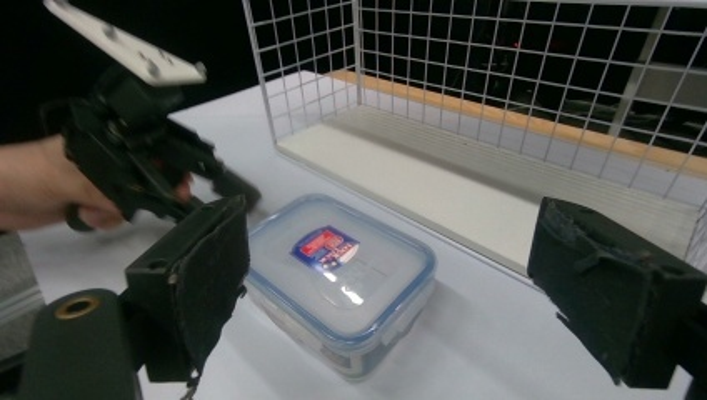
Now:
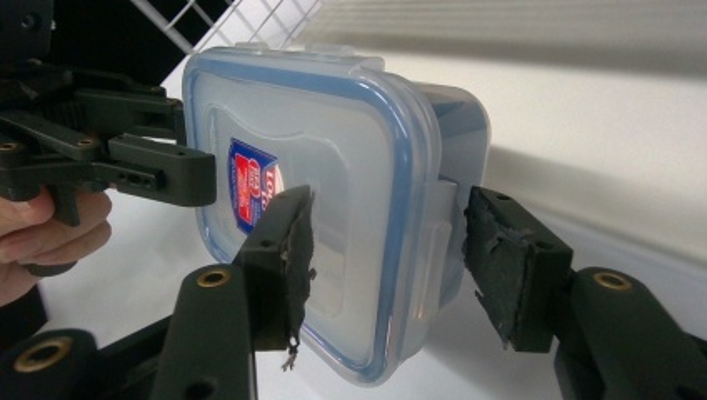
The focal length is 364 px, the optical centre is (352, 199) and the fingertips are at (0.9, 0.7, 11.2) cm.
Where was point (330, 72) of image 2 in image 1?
[429, 120]
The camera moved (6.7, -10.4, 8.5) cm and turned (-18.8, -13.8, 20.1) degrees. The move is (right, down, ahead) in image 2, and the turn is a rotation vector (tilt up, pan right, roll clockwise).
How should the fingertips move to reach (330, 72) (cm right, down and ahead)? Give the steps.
Match in image 1: (429, 120)
Lens distortion: small
With the camera's turn undone = (429, 120) rotated by (18.8, 13.8, -20.1) degrees = (482, -78)
Shift in x = 482 − 330 = 152 px
Pixels from centre = 482 − 352 = 130 px
Depth = (focal length × move right − pixels from centre × move ahead) / shift = (364 × 6.7 − 130 × 8.5) / 152 = (2438.8 − 1105) / 152 = 1333.8 / 152 = 8.8 cm
Right of the camera = (x − centre x) × depth / focal length = (330 − 352) × 8.8 / 364 = -0.5 cm
Down from the camera = (y − centre y) × depth / focal length = (72 − 199) × 8.8 / 364 = -3.1 cm
Offset = (right, down, depth) − fingertips = (-0.5, -3.1, 8.8) − (0.9, 0.7, 11.2) = (-1.4, -3.8, -2.4) cm
Between the fingers? no
